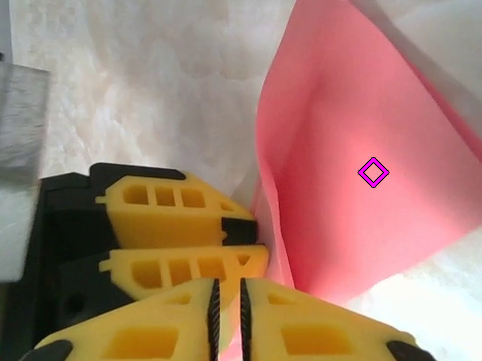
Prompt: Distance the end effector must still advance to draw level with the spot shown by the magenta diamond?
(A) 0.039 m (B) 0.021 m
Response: (A) 0.039 m

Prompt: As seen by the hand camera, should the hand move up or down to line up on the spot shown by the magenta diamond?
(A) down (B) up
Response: (B) up

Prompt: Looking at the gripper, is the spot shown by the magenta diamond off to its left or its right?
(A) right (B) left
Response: (A) right

